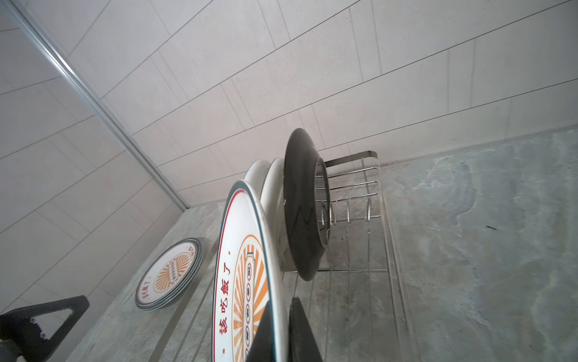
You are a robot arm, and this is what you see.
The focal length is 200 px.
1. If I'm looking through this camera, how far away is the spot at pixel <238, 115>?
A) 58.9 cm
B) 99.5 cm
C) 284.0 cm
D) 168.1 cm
A
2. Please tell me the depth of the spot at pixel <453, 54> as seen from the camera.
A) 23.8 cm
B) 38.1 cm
B
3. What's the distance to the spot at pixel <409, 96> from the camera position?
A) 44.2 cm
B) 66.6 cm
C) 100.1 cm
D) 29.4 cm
A
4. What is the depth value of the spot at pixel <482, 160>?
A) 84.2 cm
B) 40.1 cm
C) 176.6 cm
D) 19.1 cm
B
